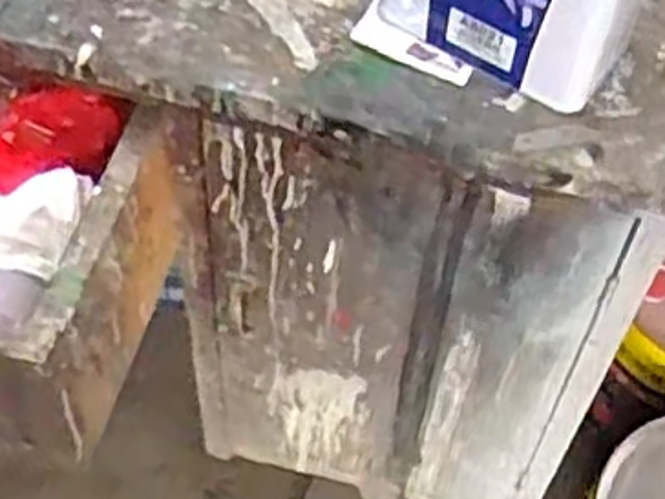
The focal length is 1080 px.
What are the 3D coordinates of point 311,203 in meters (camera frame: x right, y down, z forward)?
(-0.015, -0.035, 0.835)

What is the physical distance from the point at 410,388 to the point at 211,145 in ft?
1.147

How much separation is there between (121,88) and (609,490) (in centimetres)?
71.6

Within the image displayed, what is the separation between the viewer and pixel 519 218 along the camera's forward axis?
789mm

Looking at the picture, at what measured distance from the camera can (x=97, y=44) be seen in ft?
2.410

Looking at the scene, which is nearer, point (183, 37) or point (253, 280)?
point (183, 37)

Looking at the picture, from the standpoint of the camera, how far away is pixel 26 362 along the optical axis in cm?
68.2

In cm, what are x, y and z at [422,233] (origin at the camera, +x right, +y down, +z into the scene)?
(6.8, -1.2, 80.7)

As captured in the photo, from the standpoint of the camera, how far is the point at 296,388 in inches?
42.80

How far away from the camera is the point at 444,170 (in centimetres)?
75.8

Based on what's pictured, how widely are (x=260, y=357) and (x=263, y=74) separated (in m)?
0.401

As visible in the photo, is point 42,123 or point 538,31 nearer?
point 538,31

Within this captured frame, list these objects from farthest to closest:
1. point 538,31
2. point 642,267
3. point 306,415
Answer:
point 306,415 > point 642,267 > point 538,31

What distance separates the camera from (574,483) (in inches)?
55.70

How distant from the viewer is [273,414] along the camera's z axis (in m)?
1.144

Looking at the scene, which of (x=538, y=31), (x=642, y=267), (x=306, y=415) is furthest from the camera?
(x=306, y=415)

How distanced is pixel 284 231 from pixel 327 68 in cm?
18.1

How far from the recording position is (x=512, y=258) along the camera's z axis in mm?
820

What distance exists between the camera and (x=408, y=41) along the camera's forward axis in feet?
2.474

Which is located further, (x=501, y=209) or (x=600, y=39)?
(x=501, y=209)

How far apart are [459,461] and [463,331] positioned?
9.86 inches

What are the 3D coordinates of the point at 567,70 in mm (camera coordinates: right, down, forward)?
(157, -120, 707)

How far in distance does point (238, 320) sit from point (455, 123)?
33.2cm
